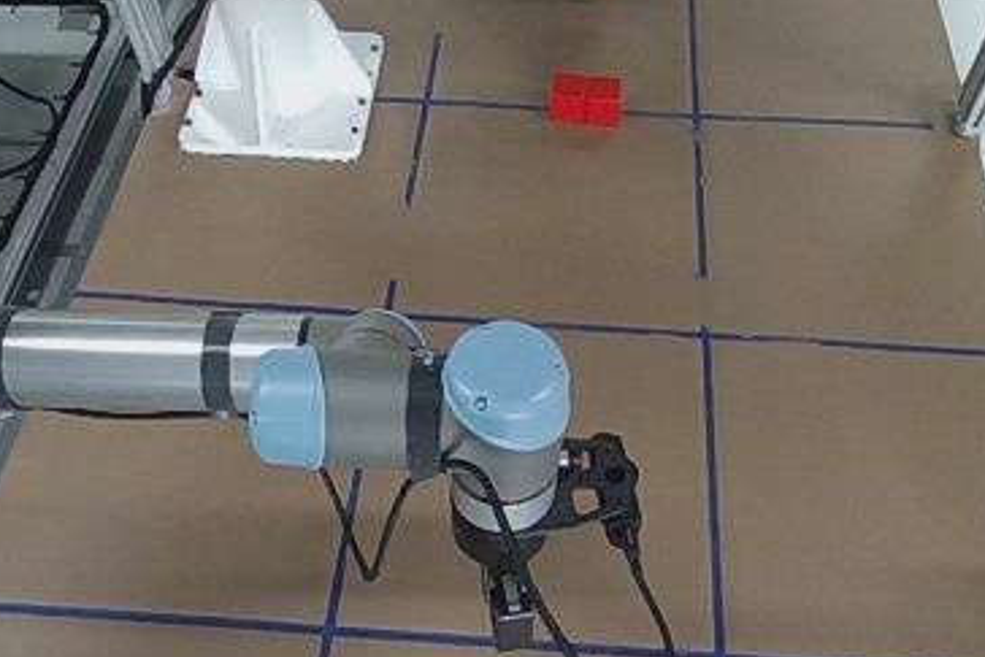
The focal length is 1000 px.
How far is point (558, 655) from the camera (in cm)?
100.8
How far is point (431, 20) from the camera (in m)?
1.594
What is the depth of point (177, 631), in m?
1.028
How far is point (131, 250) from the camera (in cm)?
131.3
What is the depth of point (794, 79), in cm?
151.5
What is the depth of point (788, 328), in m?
1.247
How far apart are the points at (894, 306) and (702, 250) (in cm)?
25.2
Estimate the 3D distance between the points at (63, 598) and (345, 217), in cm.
58.8
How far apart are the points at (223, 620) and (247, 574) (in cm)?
5.3
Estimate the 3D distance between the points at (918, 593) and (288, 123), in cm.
102.4
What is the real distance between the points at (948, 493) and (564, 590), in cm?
44.8
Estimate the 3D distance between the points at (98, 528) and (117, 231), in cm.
43.8
